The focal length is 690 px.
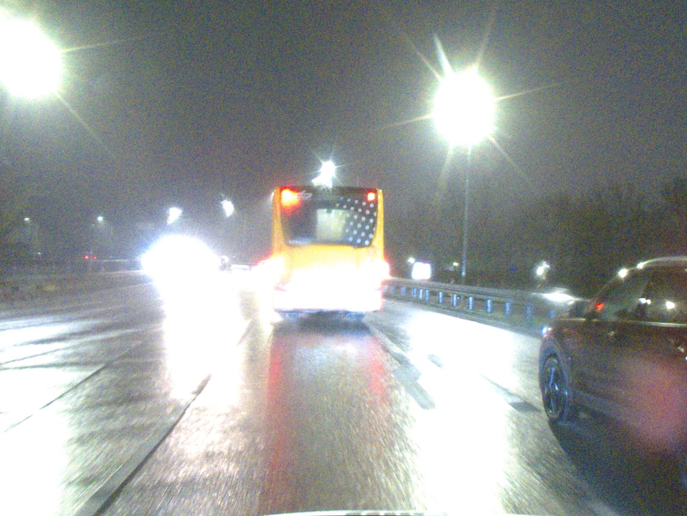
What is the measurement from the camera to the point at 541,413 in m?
7.04

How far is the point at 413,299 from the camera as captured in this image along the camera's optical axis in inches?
970

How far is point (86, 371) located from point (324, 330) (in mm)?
6164

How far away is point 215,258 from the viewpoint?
1254 inches

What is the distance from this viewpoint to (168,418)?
22.0 feet

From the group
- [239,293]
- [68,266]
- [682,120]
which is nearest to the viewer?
[682,120]

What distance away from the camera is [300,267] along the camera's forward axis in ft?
48.9

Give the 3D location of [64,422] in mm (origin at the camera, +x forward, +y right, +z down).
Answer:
(6490, -2577, 1447)

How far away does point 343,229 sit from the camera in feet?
49.2

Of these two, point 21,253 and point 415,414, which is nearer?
point 415,414

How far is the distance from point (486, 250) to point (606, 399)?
1433 inches

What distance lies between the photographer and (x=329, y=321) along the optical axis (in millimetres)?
14915

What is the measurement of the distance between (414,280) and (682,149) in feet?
52.7

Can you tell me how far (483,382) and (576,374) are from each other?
2.48 metres

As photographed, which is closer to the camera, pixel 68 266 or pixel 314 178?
pixel 314 178

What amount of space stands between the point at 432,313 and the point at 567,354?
48.0ft

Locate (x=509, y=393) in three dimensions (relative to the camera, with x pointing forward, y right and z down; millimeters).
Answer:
(8058, 1938, 1505)

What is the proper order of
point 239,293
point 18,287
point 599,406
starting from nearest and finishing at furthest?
point 599,406
point 18,287
point 239,293

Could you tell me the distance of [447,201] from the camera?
58.0 meters

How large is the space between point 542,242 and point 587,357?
45.5 meters

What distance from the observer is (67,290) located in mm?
27781

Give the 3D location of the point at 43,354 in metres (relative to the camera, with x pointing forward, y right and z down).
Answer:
(10.85, -4.63, 1.42)
